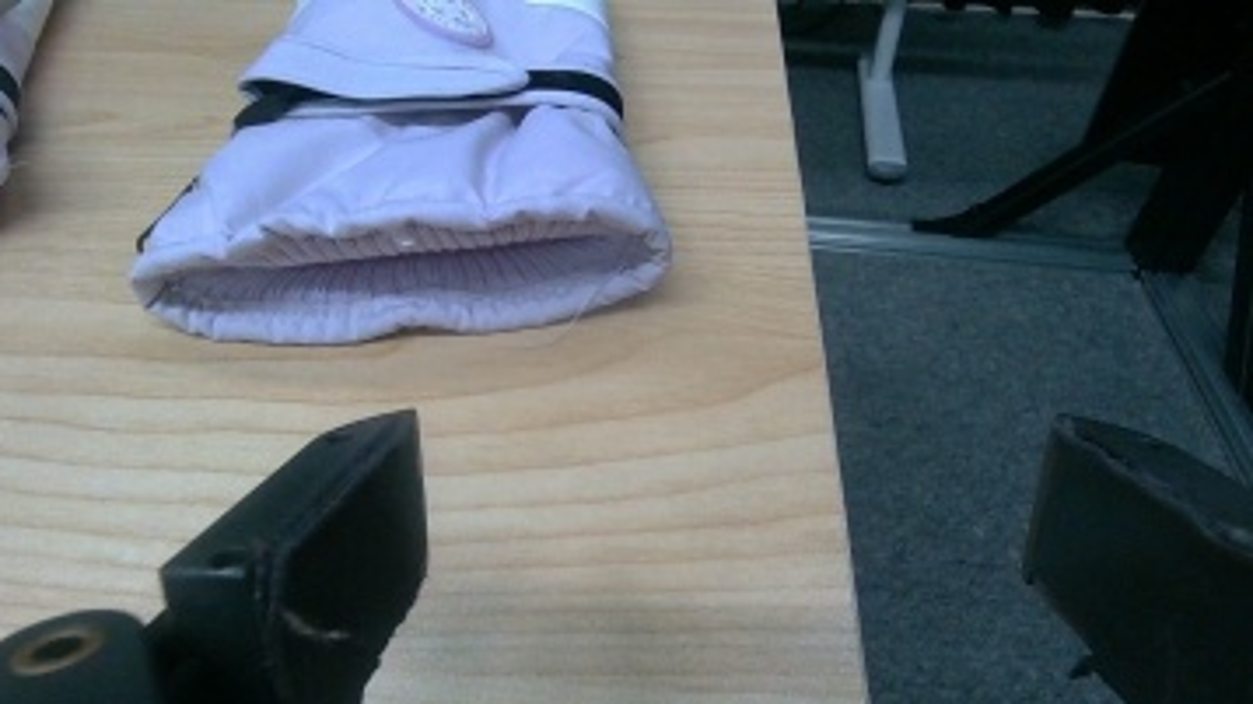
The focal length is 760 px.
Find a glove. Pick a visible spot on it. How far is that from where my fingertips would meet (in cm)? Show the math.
Where the fingertips would meet: pixel (710, 464), depth: about 11.2 cm
Glove: pixel (418, 197), depth: about 16.1 cm
Ahead = object depth - fingertip depth = 16.1 - 11.2 = 4.9 cm
Right of the fingertips: about -5.8 cm
Down from the fingertips: about -5.4 cm
Straight-line distance = sqrt(ahead^2 + right^2 + down^2) = sqrt(4.9^2 + (-5.8)^2 + (-5.4)^2) = 9.3 cm
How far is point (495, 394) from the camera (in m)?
0.165
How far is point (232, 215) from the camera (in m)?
0.164
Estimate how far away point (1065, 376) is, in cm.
105.6
